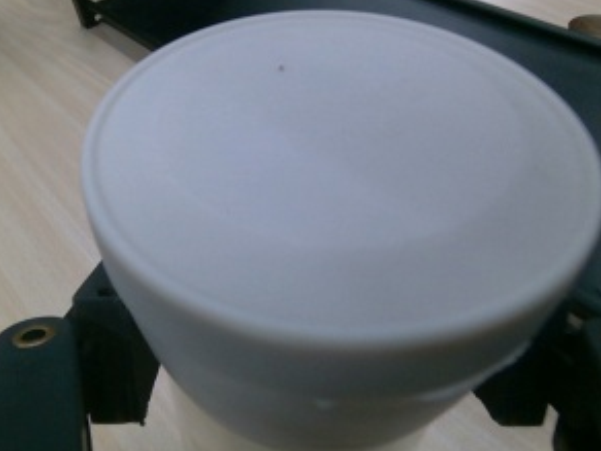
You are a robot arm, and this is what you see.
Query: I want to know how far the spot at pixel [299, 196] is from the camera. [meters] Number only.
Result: 0.058
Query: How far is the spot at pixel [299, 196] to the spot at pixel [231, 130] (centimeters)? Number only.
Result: 1.5
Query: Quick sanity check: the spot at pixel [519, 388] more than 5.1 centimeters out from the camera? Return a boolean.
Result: true
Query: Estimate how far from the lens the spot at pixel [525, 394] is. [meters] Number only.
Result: 0.079
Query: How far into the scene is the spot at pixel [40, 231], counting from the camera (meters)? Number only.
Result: 0.200
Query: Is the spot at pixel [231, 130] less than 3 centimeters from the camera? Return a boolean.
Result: false
